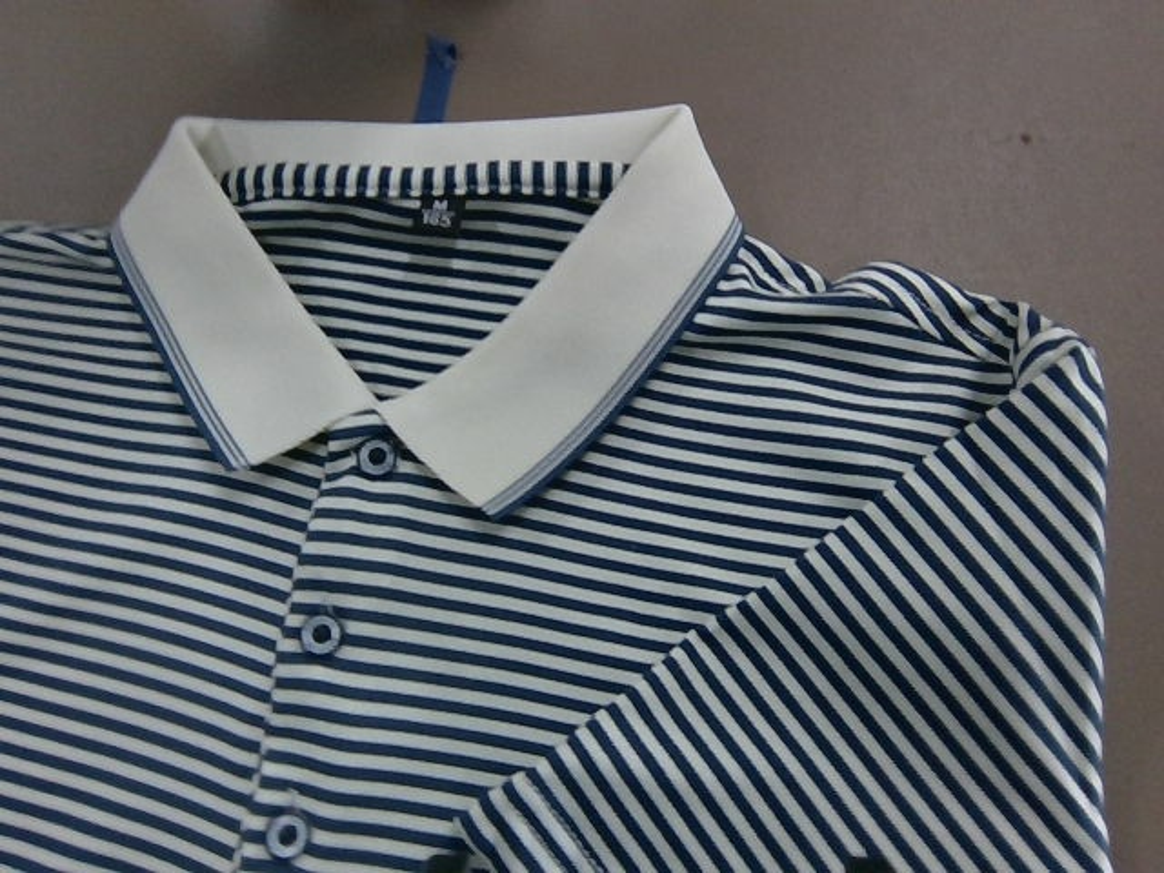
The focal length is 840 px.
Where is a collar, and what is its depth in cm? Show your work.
Position in the image: (499, 419)
Edges: (148, 322), (695, 308)
Size in pixels = √((695 - 148)² + (322 - 308)²) = 547 px
True size ≈ 16.1 cm
Distance = focal length × true size / size in pixels = 840 × 16.1 / 547 = 24.7 cm
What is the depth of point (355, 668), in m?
0.219
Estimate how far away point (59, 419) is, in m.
0.250
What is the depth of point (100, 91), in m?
0.290
